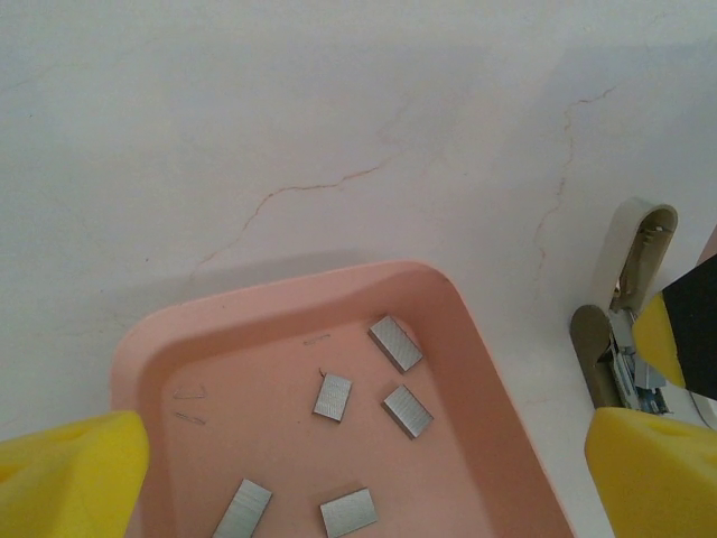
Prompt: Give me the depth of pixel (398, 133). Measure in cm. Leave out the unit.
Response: 28.2

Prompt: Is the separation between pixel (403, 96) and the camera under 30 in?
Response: yes

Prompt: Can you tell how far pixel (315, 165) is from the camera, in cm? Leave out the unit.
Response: 25.6

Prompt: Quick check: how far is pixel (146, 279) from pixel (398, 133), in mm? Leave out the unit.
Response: 173

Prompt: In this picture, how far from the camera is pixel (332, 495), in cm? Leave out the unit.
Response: 17.2

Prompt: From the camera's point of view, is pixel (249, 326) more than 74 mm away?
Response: yes

